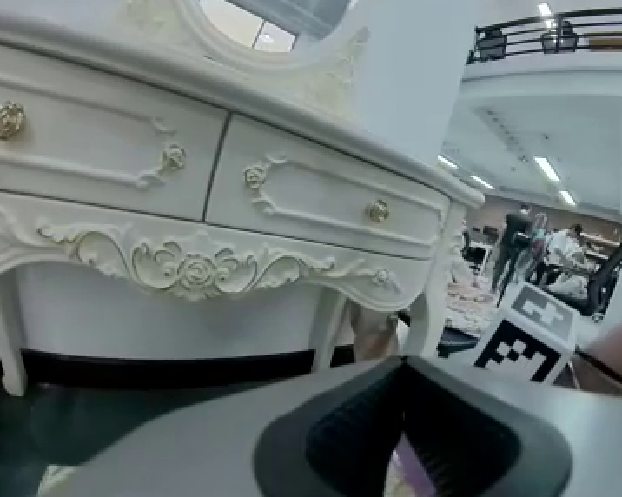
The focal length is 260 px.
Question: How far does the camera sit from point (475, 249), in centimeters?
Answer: Approximately 490.0 cm.

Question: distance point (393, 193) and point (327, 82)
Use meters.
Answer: Approximately 0.474 m.

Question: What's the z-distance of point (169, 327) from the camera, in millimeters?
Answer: Approximately 731 mm.

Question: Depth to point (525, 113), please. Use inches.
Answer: Approximately 92.6 in.

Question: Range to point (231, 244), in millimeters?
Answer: Approximately 305 mm.

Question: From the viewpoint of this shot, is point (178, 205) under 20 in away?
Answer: Yes.

